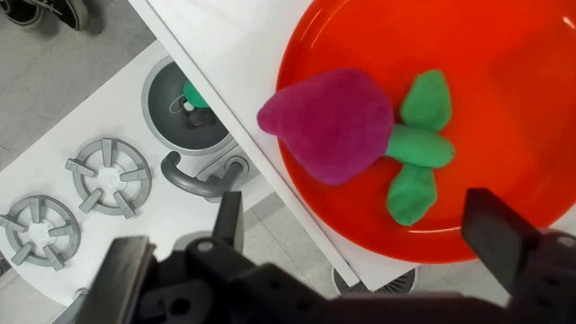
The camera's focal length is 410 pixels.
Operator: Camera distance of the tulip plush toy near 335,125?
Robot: 210 mm
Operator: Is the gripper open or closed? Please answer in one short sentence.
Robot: The gripper is open.
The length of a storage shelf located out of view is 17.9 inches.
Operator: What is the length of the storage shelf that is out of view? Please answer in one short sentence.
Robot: The storage shelf is 17.9 inches long.
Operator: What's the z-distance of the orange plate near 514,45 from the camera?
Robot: 229 mm
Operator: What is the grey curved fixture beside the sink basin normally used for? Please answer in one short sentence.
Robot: It is a faucet, which is normally used to dispense water into a sink.
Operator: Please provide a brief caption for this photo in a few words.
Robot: Plush flower on an orange-red plate beside a toy kitchen
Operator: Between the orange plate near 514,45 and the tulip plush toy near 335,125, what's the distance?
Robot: 114 mm
